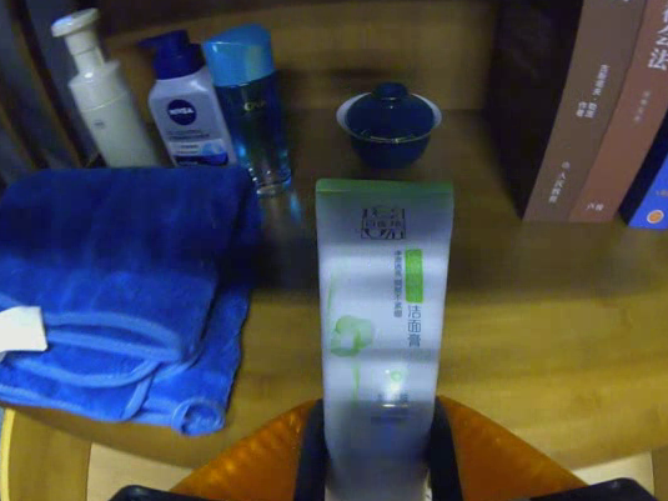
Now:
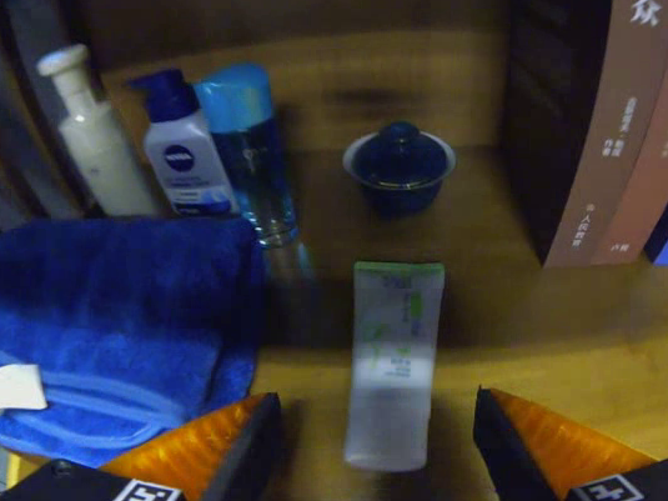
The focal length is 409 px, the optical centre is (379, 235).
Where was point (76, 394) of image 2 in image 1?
[78, 332]
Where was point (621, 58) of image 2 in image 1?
[593, 29]
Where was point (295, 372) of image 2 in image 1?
[285, 311]
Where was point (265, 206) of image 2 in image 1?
[261, 158]
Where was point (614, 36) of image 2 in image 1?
[588, 10]
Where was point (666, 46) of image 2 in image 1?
[637, 21]
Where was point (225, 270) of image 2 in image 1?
[224, 211]
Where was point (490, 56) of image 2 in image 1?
[479, 27]
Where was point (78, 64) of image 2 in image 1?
[89, 25]
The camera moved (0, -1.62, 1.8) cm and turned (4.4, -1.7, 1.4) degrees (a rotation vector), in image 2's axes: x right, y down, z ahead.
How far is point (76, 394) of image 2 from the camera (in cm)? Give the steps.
Match in image 1: (78, 332)
Lens distortion: too large to triangulate
Estimated depth ≈ 13.7 cm
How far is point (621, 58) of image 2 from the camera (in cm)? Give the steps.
Match in image 1: (593, 29)
Lens distortion: too large to triangulate
Estimated depth ≈ 14.0 cm
